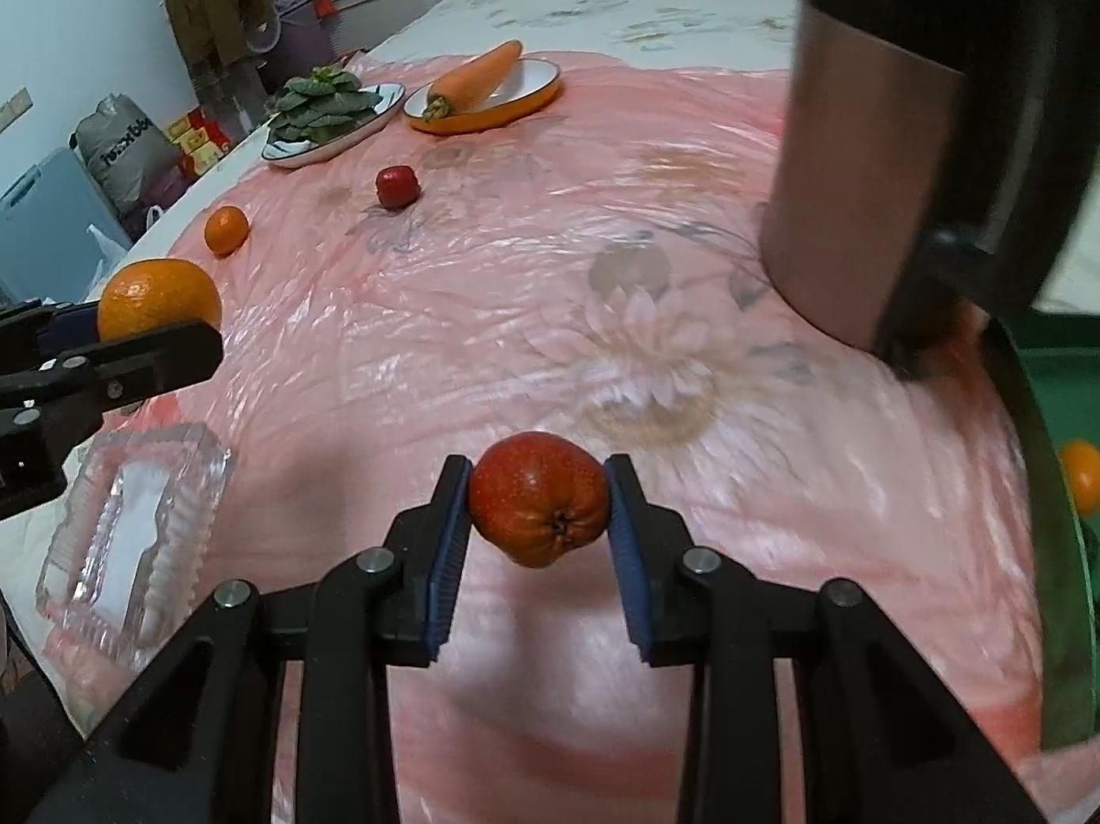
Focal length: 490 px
required jaw opening for the red fruit seen at (534, 494): 3 centimetres.
